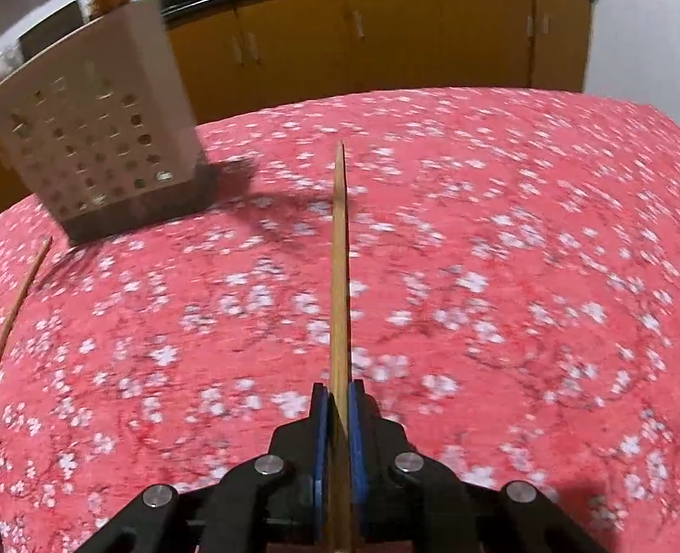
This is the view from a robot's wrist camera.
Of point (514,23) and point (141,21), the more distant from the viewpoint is point (514,23).
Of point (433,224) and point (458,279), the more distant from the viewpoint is point (433,224).
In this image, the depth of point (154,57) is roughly 155 millimetres.
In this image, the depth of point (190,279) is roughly 178 millimetres.
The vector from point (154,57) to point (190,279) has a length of 129 millimetres.
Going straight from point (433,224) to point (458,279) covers 39 millimetres.
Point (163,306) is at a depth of 169 millimetres.
